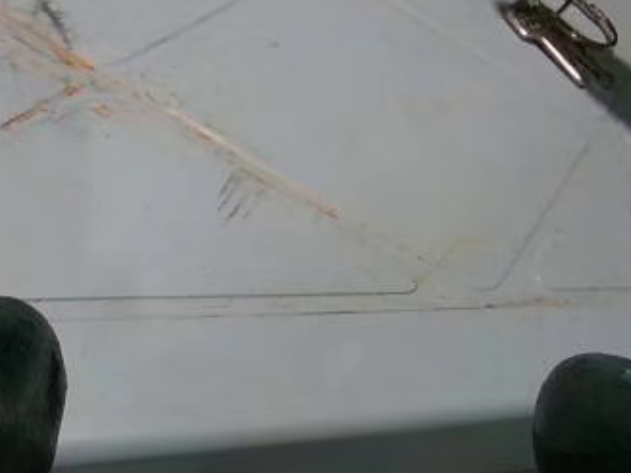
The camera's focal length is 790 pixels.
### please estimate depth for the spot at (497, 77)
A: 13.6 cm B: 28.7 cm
B

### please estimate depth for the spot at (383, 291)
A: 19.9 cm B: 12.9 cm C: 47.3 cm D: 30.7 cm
A

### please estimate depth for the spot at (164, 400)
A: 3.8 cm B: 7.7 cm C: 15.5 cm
C

